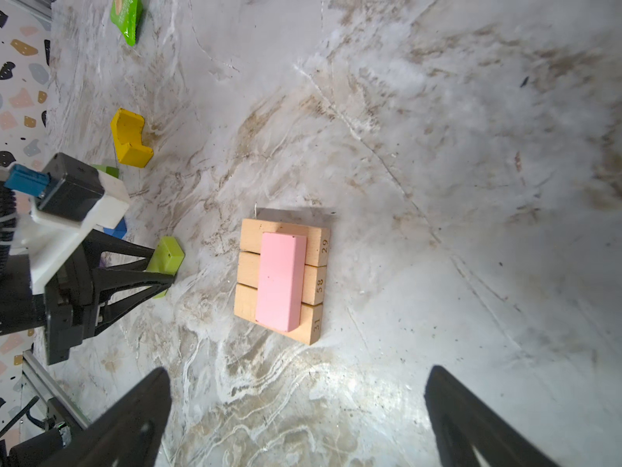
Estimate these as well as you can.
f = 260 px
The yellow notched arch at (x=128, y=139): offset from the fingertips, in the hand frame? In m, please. left: 0.206, up: 0.037, forward: 0.276
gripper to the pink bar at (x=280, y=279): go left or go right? left
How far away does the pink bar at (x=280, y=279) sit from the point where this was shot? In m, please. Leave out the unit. 0.175
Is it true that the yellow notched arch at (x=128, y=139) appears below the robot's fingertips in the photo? no
